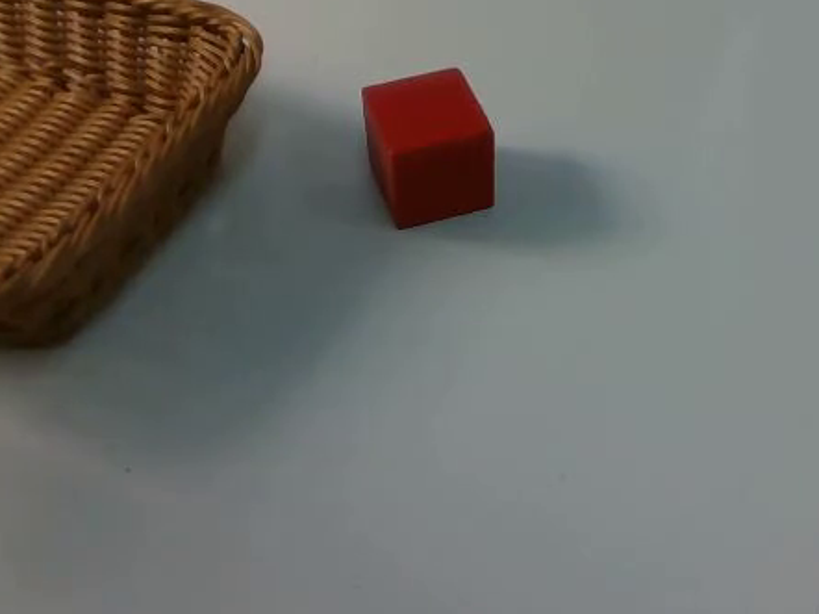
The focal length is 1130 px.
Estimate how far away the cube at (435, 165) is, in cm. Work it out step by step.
True span ~ 6.8 cm
Edge pixels: (414, 76), (448, 216)
Span in the image = sqrt((448 - 414)**2 + (216 - 76)**2) = 144 px
Depth = focal length * true span / span in the image = 1130 * 6.8 / 144 = 53.4 cm
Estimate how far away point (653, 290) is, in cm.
51.0
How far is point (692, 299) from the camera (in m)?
0.51
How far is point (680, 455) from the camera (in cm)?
45.0
